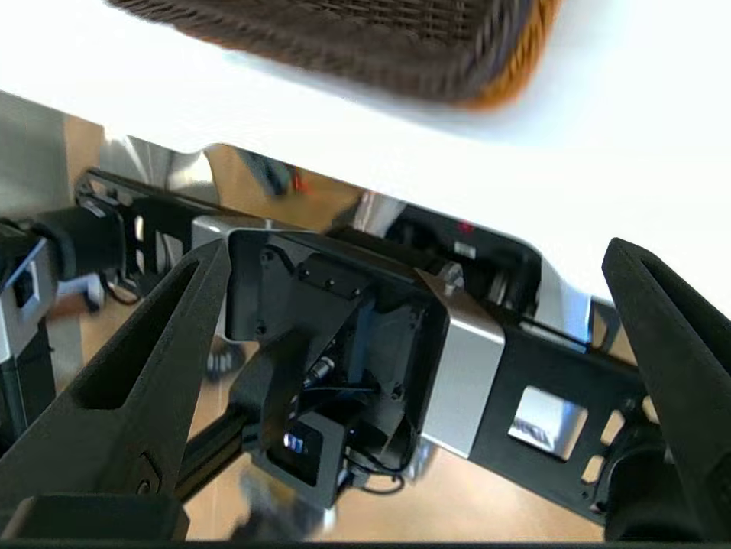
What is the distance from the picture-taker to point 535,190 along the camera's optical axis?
40.0 centimetres

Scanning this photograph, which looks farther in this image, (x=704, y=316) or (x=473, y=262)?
(x=473, y=262)

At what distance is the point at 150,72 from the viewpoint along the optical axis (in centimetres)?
56.3

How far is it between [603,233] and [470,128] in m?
0.137

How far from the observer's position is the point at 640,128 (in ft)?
1.168

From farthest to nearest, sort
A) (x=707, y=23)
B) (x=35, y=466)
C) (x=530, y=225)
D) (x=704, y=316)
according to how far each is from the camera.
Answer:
(x=530, y=225) → (x=707, y=23) → (x=704, y=316) → (x=35, y=466)

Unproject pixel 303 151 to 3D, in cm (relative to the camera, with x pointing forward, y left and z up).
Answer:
(49.2, 6.1, 12.3)

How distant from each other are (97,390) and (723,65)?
15.99 inches

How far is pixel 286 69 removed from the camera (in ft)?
1.579

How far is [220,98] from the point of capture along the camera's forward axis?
0.525m

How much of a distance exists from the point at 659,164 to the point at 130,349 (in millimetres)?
381

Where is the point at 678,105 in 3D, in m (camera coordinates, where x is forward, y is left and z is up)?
(0.342, -0.220, 0.118)

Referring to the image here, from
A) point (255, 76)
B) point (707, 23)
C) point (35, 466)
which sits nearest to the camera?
point (35, 466)

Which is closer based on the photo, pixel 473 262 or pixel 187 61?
pixel 473 262

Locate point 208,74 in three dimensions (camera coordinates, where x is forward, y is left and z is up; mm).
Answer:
(526, 167, 212)

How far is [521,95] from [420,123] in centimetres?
8.7

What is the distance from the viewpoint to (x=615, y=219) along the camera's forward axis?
0.378 m

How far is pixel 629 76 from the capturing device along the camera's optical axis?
352 mm

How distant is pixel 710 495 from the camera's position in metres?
0.083

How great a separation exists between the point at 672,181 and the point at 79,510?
1.323ft

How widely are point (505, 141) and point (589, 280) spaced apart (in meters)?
0.132

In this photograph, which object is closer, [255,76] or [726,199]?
[726,199]

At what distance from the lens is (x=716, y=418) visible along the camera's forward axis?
0.081 metres
